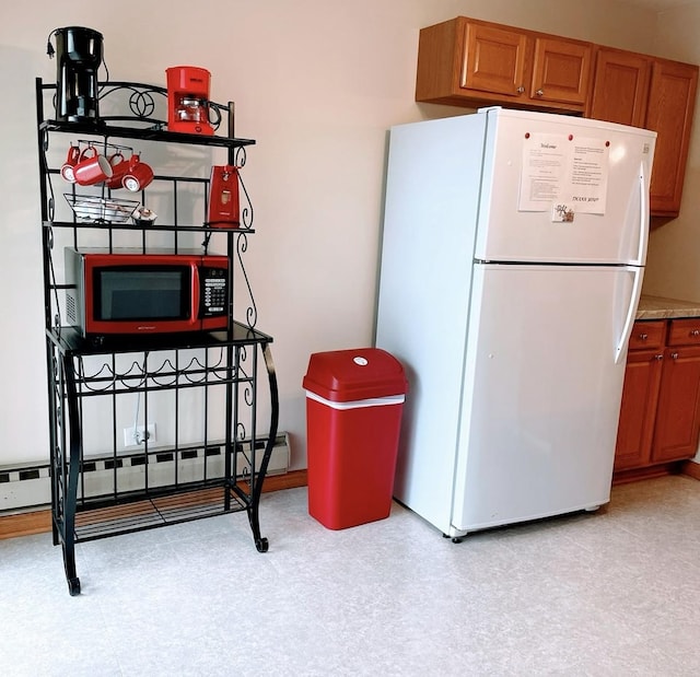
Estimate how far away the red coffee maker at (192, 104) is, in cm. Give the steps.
Edge pixels: (189, 65), (191, 133)
Actual size ≈ 23.5 cm
Apparent size = sqrt((191 - 189)^2 + (133 - 65)^2) = 68 px
Focal length ≈ 700 px
Depth = focal length * actual size / apparent size = 700 * 23.5 / 68 = 241.9 cm
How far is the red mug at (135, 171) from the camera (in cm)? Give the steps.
Edge pixels: (146, 163), (124, 189)
Actual size ≈ 11.3 cm
Apparent size = sqrt((146 - 124)^2 + (189 - 163)^2) = 34 px
Depth = focal length * actual size / apparent size = 700 * 11.3 / 34 = 232.6 cm
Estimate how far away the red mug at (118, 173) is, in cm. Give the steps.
Edge pixels: (119, 152), (116, 189)
Actual size ≈ 12.4 cm
Apparent size = sqrt((119 - 116)^2 + (189 - 152)^2) = 37 px
Depth = focal length * actual size / apparent size = 700 * 12.4 / 37 = 234.6 cm
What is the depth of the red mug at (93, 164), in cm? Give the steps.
Edge pixels: (93, 147), (93, 185)
Actual size ≈ 12.3 cm
Apparent size = 185 - 147 = 38 px
Depth = focal length * actual size / apparent size = 700 * 12.3 / 38 = 226.6 cm
